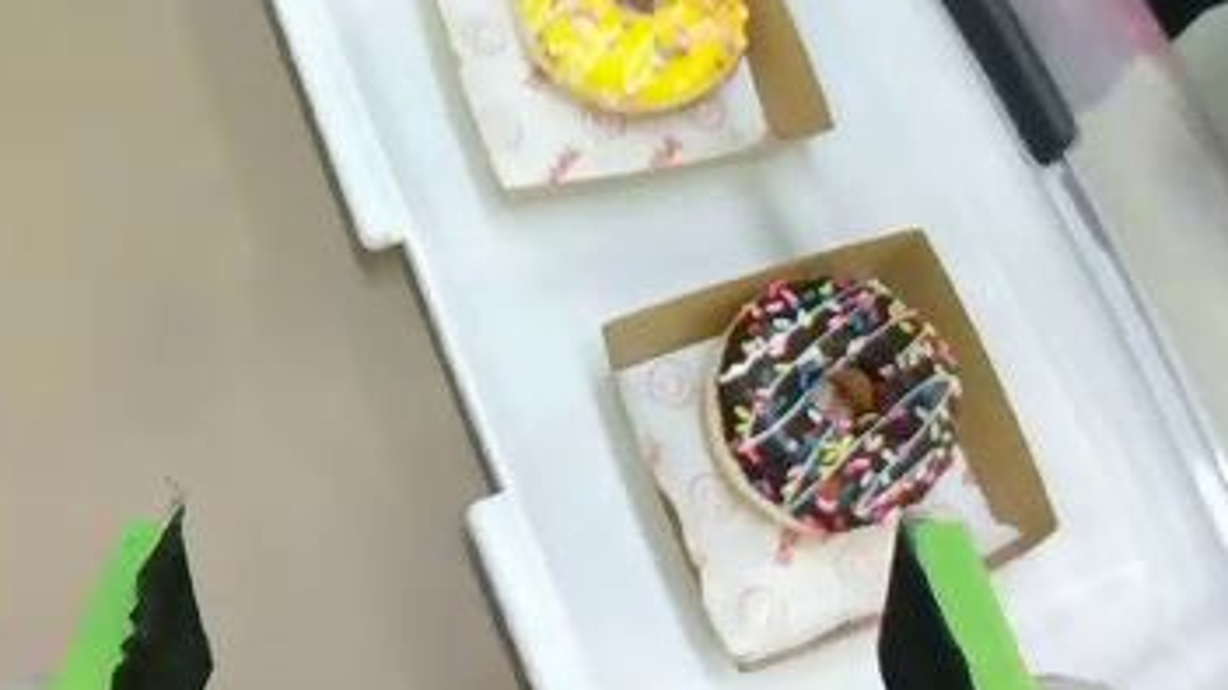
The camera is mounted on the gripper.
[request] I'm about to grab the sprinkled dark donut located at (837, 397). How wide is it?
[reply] Around 92 mm.
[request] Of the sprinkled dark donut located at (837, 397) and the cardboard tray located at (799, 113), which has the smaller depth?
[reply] The sprinkled dark donut.
